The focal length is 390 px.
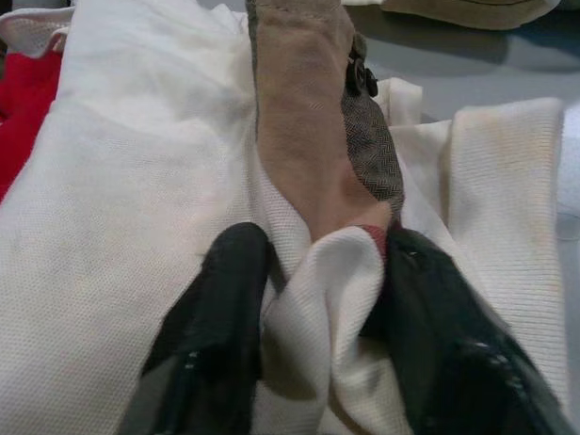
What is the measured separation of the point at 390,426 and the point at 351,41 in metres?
0.109

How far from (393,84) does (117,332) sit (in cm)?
14.1

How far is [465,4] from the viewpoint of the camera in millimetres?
185

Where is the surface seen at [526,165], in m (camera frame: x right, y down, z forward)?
(0.072, -0.016, 0.117)

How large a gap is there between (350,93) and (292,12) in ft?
0.101

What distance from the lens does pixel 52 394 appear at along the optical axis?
7.1 cm

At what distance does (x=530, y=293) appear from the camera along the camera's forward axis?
0.095m

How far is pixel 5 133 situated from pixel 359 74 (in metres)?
0.168

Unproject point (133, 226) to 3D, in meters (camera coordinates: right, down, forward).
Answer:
(-0.043, 0.003, 0.105)

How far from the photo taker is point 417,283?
72 millimetres

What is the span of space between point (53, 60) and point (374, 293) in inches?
9.63

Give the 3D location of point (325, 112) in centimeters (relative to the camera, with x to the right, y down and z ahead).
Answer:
(1.0, -2.9, 10.5)

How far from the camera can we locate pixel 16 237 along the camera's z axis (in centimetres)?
9.2

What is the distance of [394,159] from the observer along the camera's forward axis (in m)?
0.117

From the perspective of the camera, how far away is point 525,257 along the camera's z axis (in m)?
0.103

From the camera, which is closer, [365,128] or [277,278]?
[277,278]

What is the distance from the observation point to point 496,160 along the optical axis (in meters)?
0.122

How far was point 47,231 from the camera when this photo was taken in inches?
3.77

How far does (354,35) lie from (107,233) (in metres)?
0.097

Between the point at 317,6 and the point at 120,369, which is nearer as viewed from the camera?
the point at 120,369
